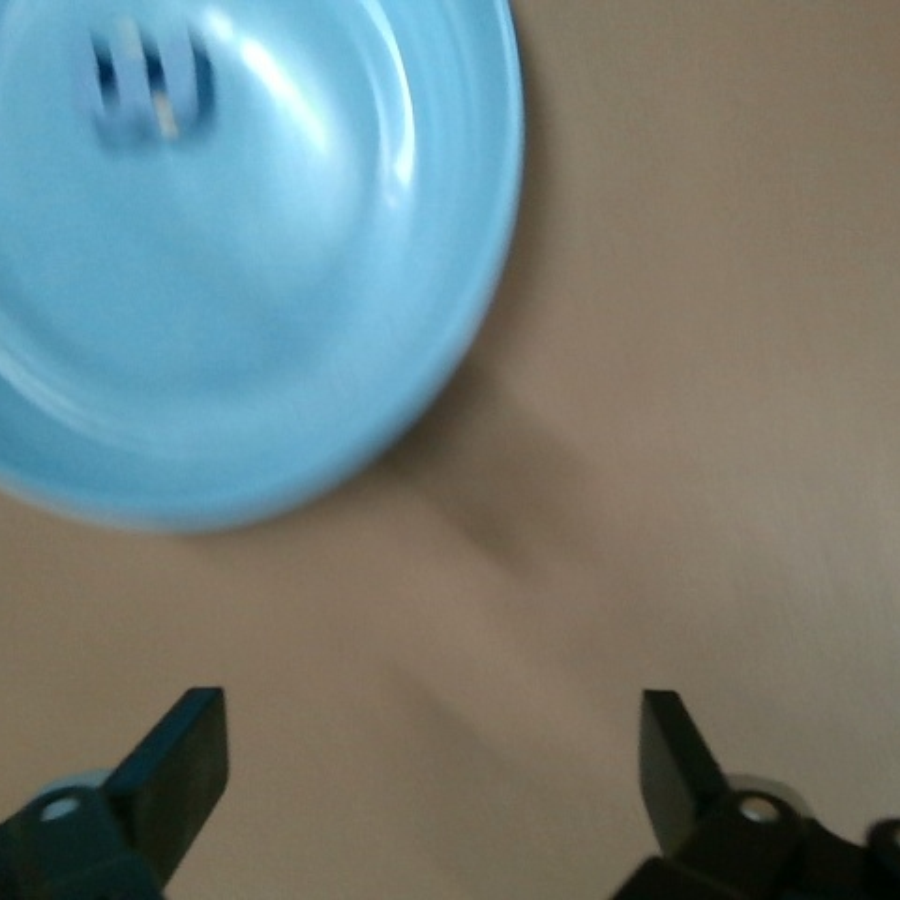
With x increasing rightward, is the step dx from the plate at column 250, row 319 to the image centre positive?
yes
Sideways bump of the blue letter at column 154, row 79 with the gripper: leading edge is right or left, camera view?
left
